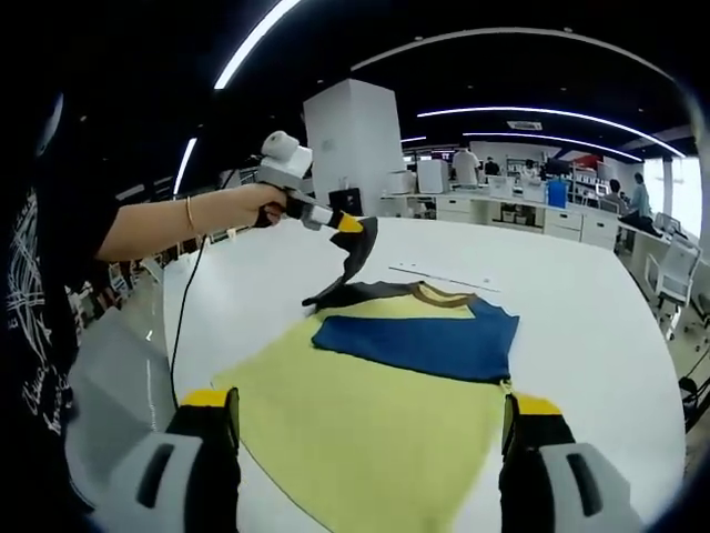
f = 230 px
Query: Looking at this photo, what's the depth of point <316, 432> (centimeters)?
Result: ~21.8 cm.
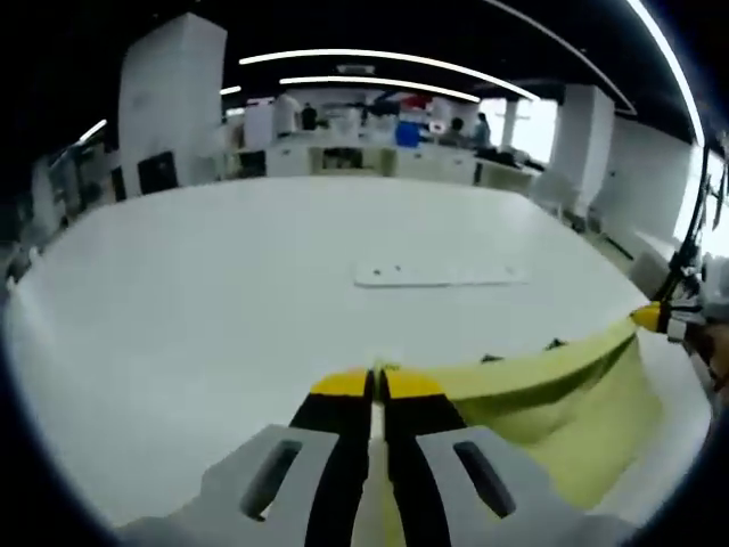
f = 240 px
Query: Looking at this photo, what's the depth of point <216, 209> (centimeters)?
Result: ~51.7 cm.
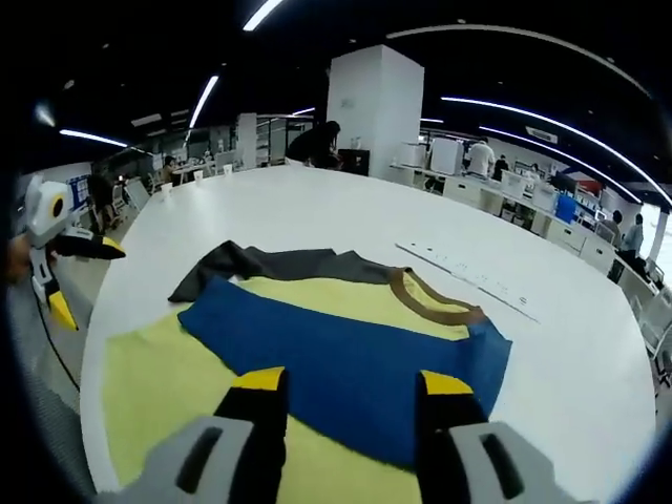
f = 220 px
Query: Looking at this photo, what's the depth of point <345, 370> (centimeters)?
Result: ~17.7 cm.
